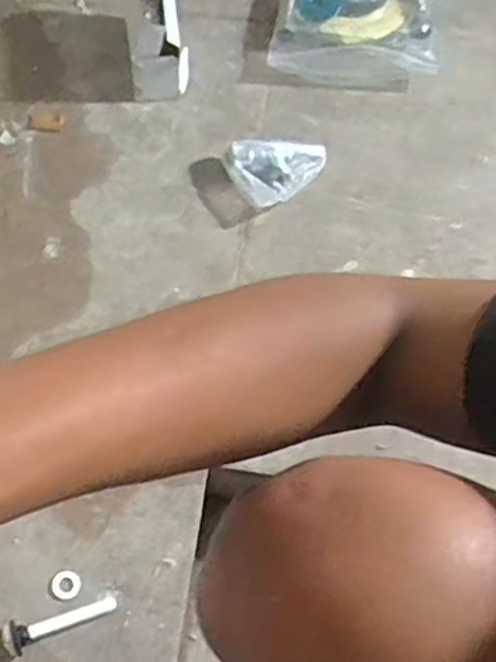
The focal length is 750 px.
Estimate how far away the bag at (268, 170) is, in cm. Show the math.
Edge pixels: (222, 163), (326, 163)
Physical size: about 9.7 cm
Apparent size = 326 - 222 = 104 px
Distance = focal length * physical size / apparent size = 750 * 9.7 / 104 = 70.0 cm
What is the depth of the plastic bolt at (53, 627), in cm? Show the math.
Edge pixels: (3, 646), (112, 595)
Physical size: about 8.8 cm
Apparent size = sqrt((112 - 3)^2 + (646 - 595)^2) = 120 px
Distance = focal length * physical size / apparent size = 750 * 8.8 / 120 = 55.0 cm
